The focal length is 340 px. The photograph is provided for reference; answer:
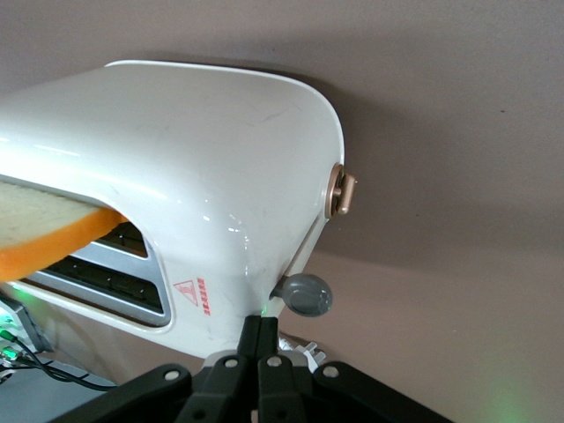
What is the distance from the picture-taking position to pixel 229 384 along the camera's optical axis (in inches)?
3.85

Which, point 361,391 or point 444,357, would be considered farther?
point 444,357

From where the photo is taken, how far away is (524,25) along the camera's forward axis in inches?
7.46

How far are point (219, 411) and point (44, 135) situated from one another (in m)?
0.146

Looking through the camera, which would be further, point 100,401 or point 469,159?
point 469,159

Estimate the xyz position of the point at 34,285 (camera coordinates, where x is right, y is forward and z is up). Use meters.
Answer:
(-0.166, 0.222, -0.049)

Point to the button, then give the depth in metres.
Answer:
(304,295), 0.155 metres

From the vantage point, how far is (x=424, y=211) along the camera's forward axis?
0.884 ft

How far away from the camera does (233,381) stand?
0.327 ft

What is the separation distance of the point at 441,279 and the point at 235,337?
8.22 inches

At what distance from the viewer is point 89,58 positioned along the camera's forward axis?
0.308m

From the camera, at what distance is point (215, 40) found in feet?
0.845

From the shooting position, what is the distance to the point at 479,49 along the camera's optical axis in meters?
0.202

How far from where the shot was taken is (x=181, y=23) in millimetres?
259

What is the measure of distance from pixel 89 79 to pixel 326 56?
0.524ft

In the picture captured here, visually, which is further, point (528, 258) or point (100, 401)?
point (528, 258)

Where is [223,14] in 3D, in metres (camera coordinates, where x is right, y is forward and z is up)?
(-0.046, 0.245, 0.144)

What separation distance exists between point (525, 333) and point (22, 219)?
0.371 meters
